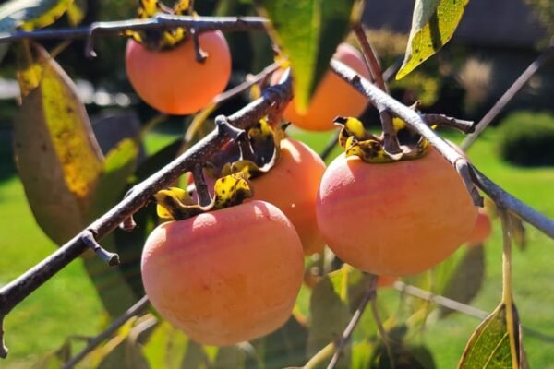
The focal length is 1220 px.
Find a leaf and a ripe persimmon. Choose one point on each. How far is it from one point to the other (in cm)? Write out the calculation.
Leaf: at (54, 149), depth ≈ 58.9 cm
Ripe persimmon: at (393, 212), depth ≈ 43.3 cm
Offset in the image plane ≈ 15.1 cm
Depth offset = 58.9 − 43.3 = 15.6 cm
Straight-line distance = √(offset in the image plane² + depth offset²) = √(15.1² + 15.6²) = 21.7 cm
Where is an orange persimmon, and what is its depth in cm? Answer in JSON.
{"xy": [224, 273], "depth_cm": 42.0}
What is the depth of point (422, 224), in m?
0.434
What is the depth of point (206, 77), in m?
0.589
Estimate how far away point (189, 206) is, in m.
0.446
